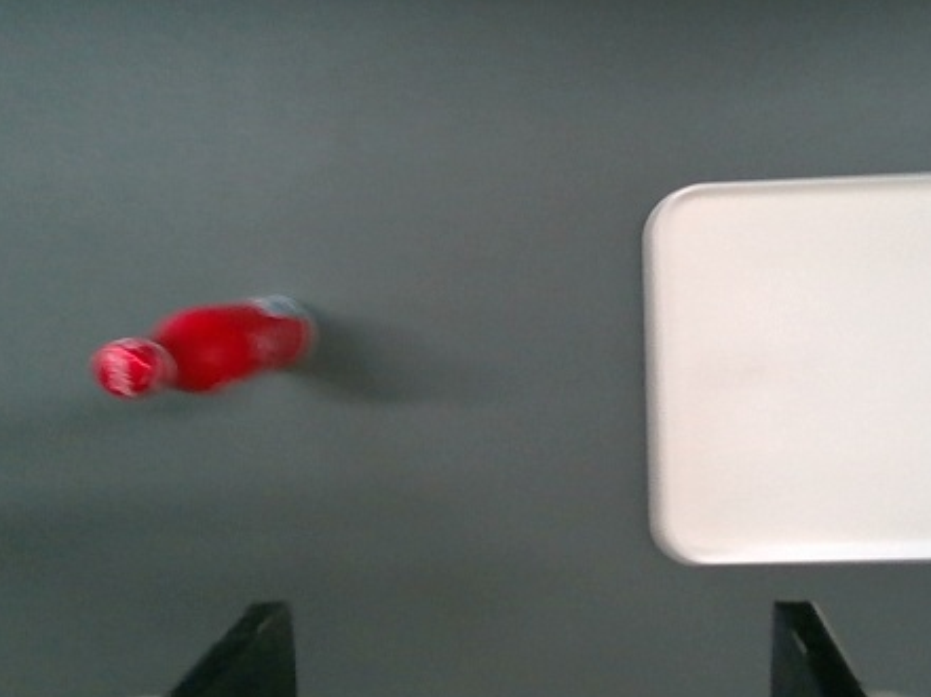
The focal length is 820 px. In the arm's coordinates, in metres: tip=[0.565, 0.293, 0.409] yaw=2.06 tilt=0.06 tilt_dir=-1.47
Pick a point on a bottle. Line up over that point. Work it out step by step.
Bottle: pixel (207, 347)
Spot straight below the gripper: (596, 351)
Error right in the picture ≈ -0.203 m
Error up in the picture ≈ 0.022 m
Picture right, in the arm's axes = (cos(yaw), sin(yaw)) = (cos(2.06), sin(2.06)) = (-0.470, 0.883)
Picture up, in the arm's axes = (-sin(yaw), cos(yaw)) = (-0.883, -0.470)
Move = error right · picture right + error up · picture up = -0.203 · (-0.470, 0.883) + 0.022 · (-0.883, -0.470) = (0.076, -0.190) m
New position = tip + move = (0.565, 0.293) + (0.076, -0.190) = (0.641, 0.103) m
Length of the move = √(0.076² + (-0.190)²) = 0.205 m
Lined up before moving (within 0.02 m)? 0.205 ≥ 0.02, so no
